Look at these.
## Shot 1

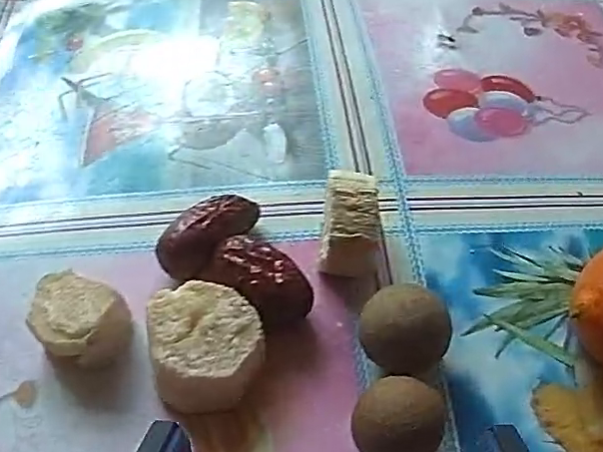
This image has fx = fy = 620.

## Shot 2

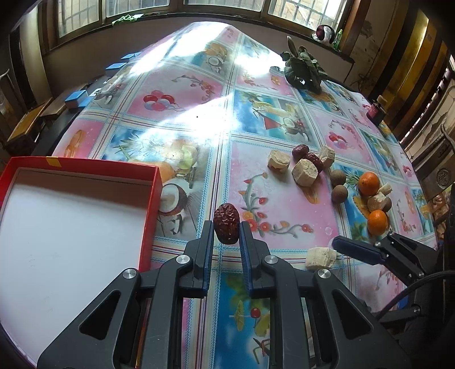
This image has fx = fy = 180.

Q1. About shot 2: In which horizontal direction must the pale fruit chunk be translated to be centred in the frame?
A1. Left.

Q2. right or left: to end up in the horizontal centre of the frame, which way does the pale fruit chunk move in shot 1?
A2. Right.

